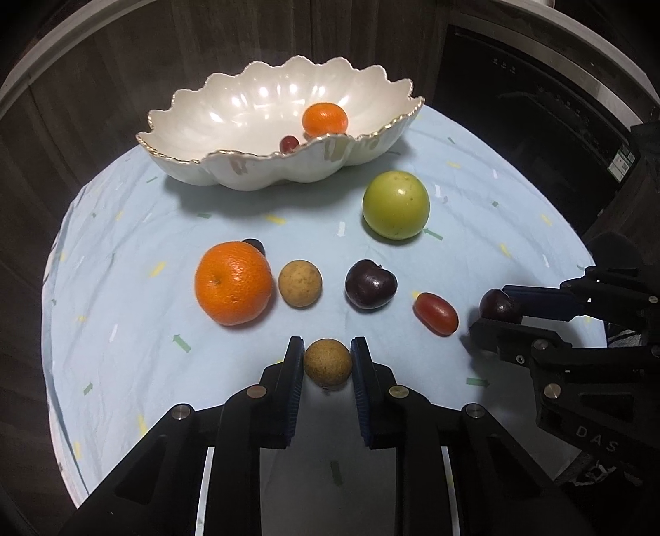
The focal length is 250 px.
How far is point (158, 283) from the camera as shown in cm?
15.8

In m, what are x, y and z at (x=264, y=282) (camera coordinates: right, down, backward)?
(-0.034, 0.001, -0.135)

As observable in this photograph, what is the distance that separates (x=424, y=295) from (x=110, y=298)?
0.233 metres

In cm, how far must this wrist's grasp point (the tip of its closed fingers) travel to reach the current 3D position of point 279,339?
2.9

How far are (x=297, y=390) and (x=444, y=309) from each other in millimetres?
94

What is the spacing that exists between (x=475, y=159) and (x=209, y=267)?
11.27 inches

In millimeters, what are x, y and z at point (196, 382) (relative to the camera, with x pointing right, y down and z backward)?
(-76, 60, -126)

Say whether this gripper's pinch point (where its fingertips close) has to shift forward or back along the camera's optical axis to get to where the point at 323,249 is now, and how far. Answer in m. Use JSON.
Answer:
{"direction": "forward", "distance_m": 0.044}

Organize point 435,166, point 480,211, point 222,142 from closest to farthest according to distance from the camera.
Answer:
point 480,211, point 435,166, point 222,142

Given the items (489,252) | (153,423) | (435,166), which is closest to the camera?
(153,423)

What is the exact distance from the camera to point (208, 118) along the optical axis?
0.804 ft

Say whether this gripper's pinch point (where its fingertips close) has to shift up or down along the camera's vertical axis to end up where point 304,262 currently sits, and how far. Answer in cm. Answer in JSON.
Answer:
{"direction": "up", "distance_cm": 4.5}

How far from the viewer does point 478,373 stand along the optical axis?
0.419ft

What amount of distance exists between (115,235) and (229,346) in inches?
6.96

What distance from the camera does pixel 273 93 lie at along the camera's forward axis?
275 mm

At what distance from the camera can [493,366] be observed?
0.424ft

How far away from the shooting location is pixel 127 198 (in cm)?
20.9

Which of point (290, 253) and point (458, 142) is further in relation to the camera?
point (458, 142)

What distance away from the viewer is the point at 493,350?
11.4 centimetres

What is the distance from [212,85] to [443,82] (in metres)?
0.668

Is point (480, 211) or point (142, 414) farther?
point (480, 211)

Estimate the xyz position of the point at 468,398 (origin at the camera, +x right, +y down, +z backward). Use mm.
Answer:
(83, 69, -121)

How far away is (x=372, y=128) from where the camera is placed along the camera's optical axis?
0.235m

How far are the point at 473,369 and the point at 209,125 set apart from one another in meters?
0.358

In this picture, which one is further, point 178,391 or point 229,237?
point 229,237

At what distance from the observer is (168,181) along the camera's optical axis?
219 mm

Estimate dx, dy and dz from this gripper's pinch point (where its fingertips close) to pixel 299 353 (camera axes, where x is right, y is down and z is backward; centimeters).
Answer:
(-1.2, -0.2, 2.2)
